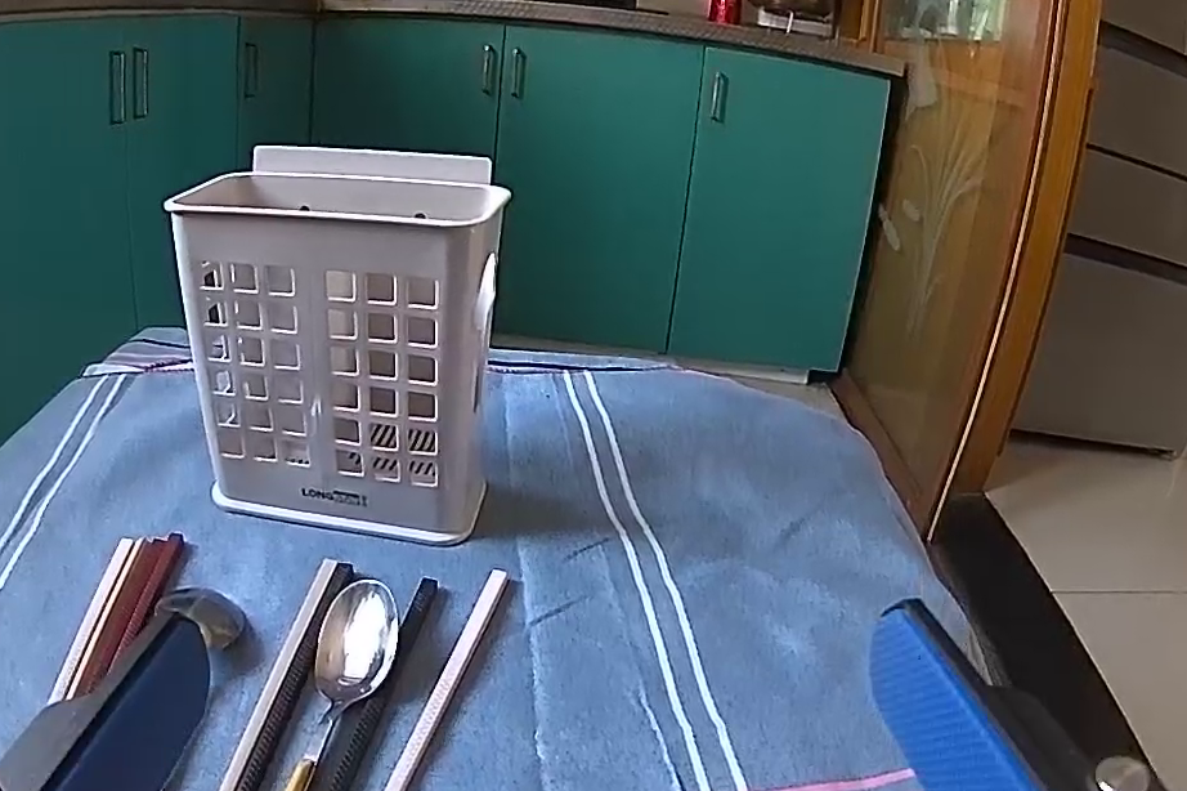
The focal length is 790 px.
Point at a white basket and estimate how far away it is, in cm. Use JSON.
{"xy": [336, 275], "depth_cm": 31.9}
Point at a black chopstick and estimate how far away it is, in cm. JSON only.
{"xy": [336, 781], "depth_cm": 24.2}
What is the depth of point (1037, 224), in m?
1.078
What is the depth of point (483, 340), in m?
0.355
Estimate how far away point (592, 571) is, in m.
0.364
